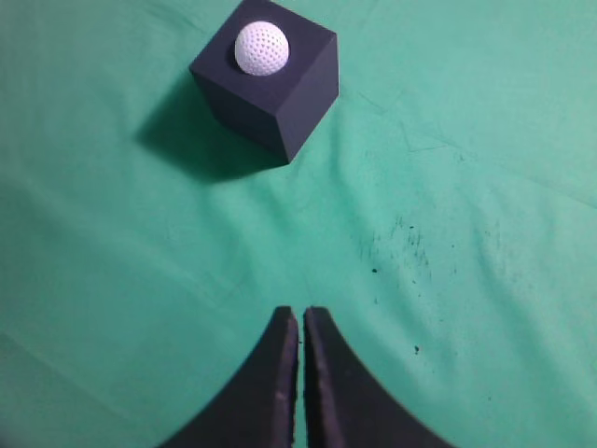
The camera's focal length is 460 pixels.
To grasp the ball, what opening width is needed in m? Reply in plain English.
About 0.039 meters, judging by the image.
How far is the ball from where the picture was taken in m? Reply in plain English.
That's 0.331 meters.
